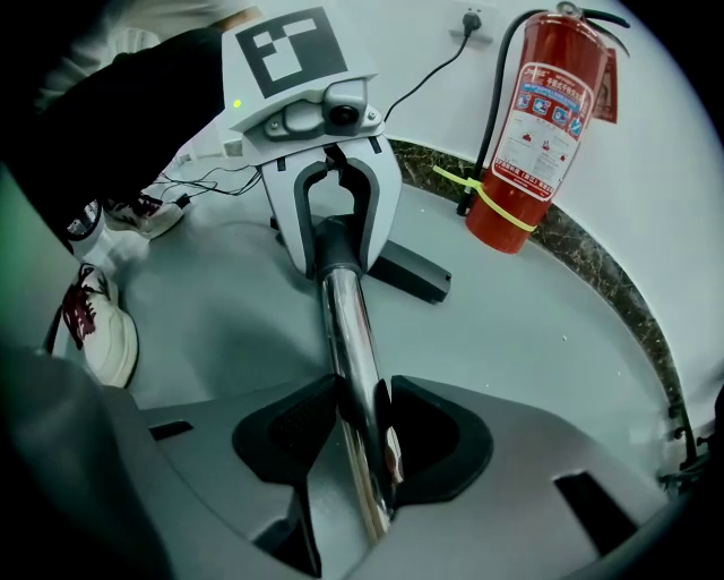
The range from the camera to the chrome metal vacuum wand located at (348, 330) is 11cm.
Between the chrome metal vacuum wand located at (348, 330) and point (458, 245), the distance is 26cm.
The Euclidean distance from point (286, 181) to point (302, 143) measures 3cm.
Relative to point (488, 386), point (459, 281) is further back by 8cm.
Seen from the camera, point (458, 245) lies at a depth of 27cm.
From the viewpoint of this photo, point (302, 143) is 10cm away.
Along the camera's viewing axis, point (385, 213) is 14cm out.
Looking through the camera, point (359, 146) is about 11cm away.
